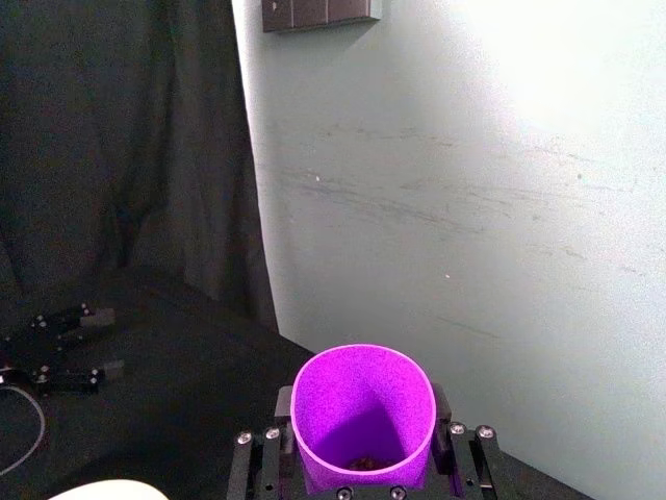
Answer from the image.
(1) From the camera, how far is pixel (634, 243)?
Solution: 55 centimetres.
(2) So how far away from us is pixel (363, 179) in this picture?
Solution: 82 centimetres.
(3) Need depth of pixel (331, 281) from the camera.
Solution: 96 centimetres.
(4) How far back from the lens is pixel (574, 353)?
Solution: 65 centimetres.
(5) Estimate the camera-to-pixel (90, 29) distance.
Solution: 73 centimetres.
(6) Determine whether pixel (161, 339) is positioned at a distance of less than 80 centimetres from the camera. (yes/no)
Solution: Yes.
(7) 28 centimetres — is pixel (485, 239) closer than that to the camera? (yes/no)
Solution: No.
